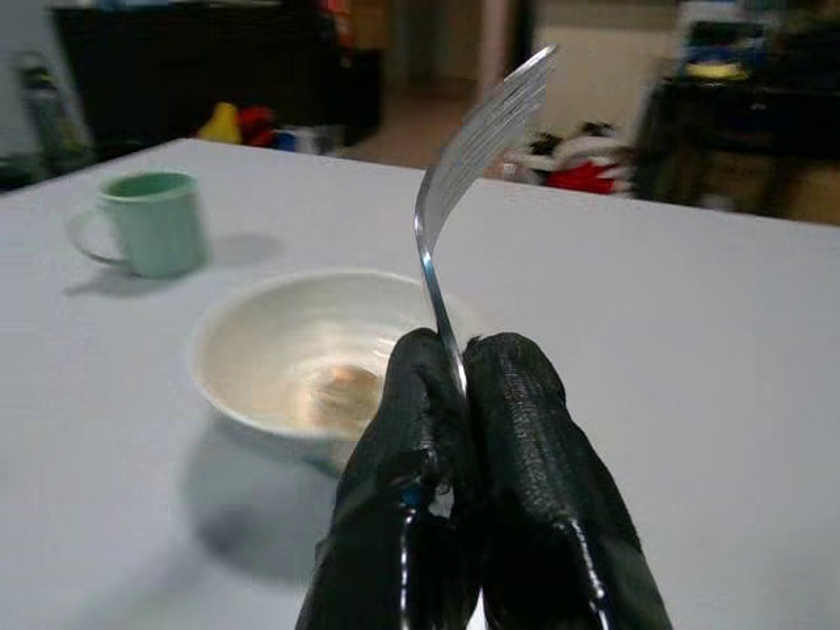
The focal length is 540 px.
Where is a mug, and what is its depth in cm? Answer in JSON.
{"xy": [150, 209], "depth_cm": 44.3}
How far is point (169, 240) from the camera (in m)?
0.463
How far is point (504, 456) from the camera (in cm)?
6.6
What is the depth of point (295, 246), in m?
0.540
